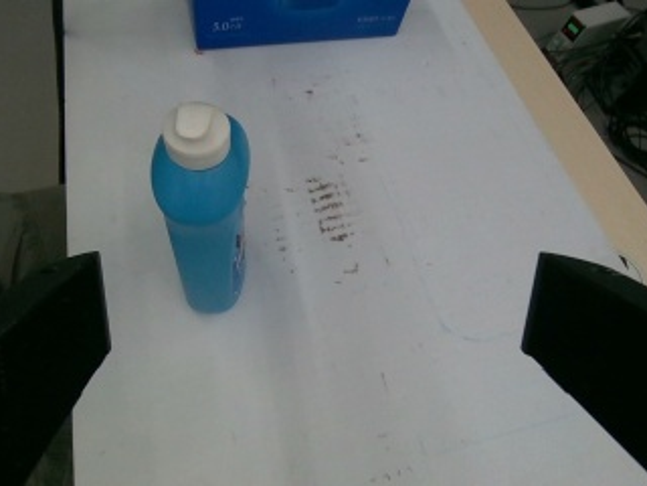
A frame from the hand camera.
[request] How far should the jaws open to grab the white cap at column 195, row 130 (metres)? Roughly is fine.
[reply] 0.03 metres
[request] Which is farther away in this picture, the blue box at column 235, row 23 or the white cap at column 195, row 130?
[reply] the blue box
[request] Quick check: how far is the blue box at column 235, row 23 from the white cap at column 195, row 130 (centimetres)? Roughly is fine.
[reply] 34 centimetres
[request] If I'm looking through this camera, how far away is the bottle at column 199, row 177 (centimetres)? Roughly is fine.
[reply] 22 centimetres
